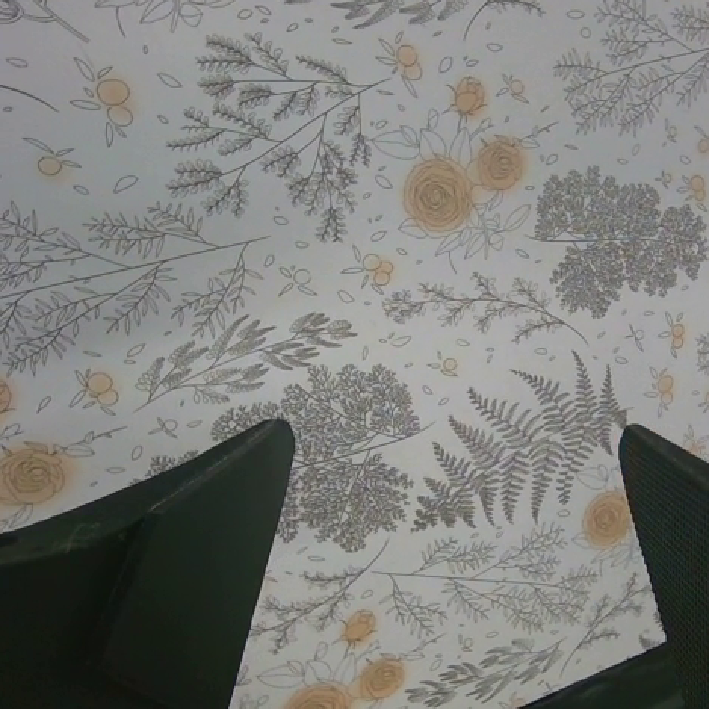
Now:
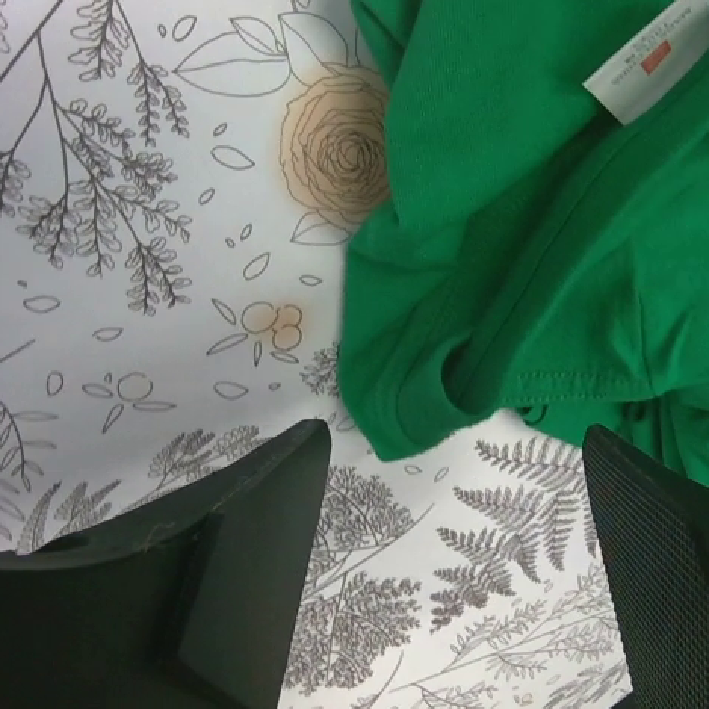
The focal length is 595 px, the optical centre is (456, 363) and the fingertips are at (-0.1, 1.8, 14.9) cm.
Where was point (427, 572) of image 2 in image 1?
[420, 475]
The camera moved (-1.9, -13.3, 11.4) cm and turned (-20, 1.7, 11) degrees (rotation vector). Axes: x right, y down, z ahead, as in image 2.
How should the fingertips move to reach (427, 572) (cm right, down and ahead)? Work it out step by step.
Same point in image 1: (420, 475)
Lens distortion: small
Without the rotation = (420, 475) rotated by (20, -1.7, -11) degrees = (404, 273)
Disparity in y = 273 − 572 = -299 px
Pixels from centre = 273 − 363 = -90 px
Depth = (focal length × move down − pixels from centre × move ahead) / disparity = (595 × (-13.3) − (-90) × 11.4) / (-299) = (-7913.5 − (-1026)) / (-299) = -6887.5 / (-299) = 23.0 cm
Right of the camera = (x − centre x) × depth / focal length = (427 − 456) × 23.0 / 595 = -1.1 cm
Down from the camera = (y − centre y) × depth / focal length = (572 − 363) × 23.0 / 595 = 8.1 cm
From the fingertips = (right, down, depth) − fingertips = (-1.1, 8.1, 23.0) − (-0.1, 1.8, 14.9) = (-1.0, 6.3, 8.1) cm
Would closing now pinch that exact spot? no
